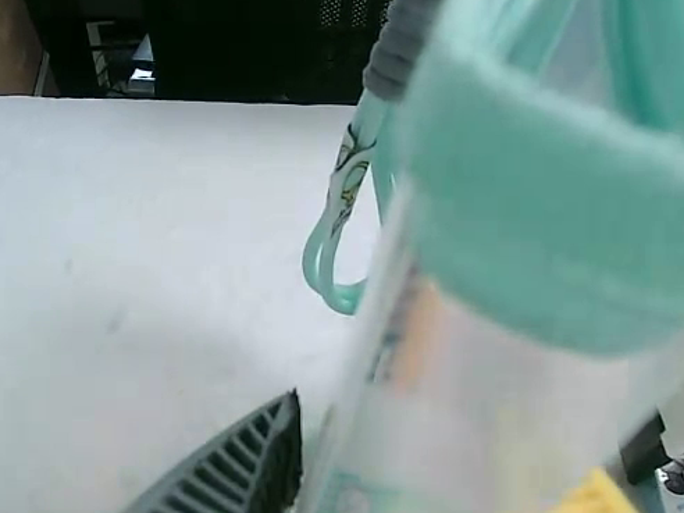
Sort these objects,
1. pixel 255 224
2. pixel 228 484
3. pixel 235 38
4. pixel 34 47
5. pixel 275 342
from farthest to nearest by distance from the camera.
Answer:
pixel 34 47
pixel 235 38
pixel 255 224
pixel 275 342
pixel 228 484

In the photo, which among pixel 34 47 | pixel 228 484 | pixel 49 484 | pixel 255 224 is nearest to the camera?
pixel 228 484

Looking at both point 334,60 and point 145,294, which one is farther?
point 334,60

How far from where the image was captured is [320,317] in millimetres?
310

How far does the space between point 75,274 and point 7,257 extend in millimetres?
37

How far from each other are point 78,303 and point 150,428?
8.2 cm

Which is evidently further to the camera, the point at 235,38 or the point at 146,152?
the point at 235,38

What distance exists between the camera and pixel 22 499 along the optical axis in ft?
0.755

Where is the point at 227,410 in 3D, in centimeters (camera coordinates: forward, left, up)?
(26.6, 4.9, -6.6)

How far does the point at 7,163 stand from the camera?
37.4cm

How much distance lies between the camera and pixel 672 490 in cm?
24.6

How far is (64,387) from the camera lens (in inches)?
10.51

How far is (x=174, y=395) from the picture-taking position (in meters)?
0.269

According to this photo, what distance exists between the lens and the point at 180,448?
25.1 cm

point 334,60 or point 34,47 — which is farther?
point 34,47

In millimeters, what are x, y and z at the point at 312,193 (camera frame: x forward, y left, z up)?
(381, 18, 38)

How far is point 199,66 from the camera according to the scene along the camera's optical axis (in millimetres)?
622

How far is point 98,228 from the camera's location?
1.119 ft

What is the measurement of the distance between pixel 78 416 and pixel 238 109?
25.1 centimetres

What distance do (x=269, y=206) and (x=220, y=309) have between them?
84 mm

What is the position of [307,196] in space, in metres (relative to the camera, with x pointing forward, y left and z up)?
(0.379, 0.020, 0.036)

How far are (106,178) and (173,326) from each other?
0.406 ft

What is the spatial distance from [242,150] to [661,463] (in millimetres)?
291
